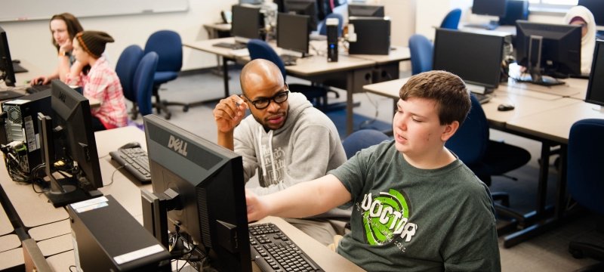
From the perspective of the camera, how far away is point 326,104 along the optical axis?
19.4 ft

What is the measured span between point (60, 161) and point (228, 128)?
0.71 m

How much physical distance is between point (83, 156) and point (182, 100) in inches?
178

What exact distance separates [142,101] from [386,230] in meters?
2.93

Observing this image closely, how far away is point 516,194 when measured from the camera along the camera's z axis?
3760 millimetres

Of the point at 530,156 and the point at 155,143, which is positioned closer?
the point at 155,143

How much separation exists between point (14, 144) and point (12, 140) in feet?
0.17

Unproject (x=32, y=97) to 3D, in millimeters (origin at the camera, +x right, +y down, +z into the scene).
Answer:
(-1081, -153, 2348)

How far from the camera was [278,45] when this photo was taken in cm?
546

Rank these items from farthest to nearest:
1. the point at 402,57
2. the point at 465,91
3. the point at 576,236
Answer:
the point at 402,57, the point at 576,236, the point at 465,91

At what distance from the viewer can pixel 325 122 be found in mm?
2164

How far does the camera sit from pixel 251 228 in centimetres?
187

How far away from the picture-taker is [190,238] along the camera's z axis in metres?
1.51

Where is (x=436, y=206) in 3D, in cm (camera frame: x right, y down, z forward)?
(36, 19, 159)

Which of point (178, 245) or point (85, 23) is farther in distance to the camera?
point (85, 23)

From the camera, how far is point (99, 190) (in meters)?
2.33

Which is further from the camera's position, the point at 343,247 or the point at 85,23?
the point at 85,23

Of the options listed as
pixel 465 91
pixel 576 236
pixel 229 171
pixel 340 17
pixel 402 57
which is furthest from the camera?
pixel 340 17

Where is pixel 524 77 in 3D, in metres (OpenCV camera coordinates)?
(1.55, -0.41, 4.09)

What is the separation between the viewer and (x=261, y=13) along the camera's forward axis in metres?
5.89

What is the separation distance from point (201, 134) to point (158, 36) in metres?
1.13

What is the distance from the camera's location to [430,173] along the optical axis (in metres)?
1.61

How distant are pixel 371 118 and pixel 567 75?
80.7 inches
